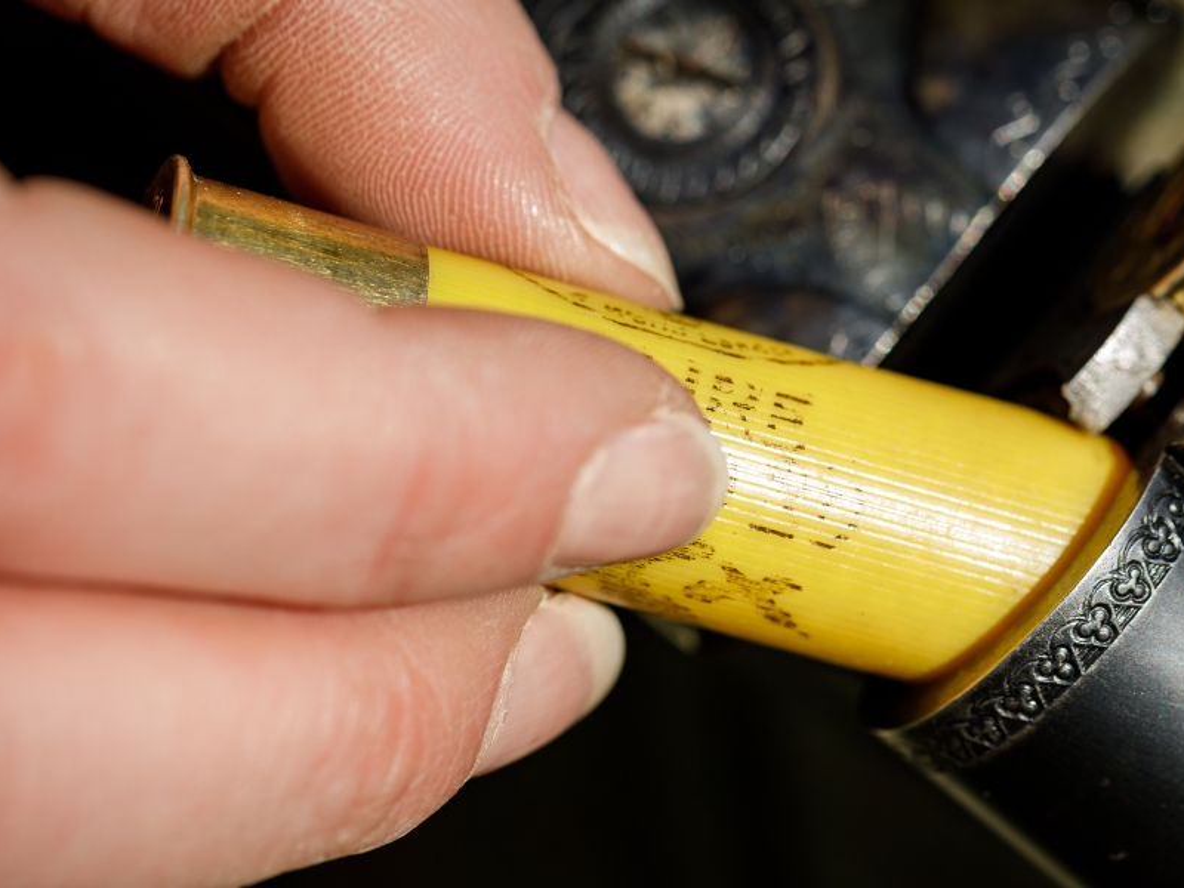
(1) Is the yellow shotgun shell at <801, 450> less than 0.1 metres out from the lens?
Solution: Yes
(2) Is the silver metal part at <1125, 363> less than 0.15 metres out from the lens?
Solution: Yes
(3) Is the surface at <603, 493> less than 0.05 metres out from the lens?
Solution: No
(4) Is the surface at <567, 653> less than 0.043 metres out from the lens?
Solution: No
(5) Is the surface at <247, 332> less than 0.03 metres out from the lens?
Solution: No
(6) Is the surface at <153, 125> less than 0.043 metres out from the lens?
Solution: No
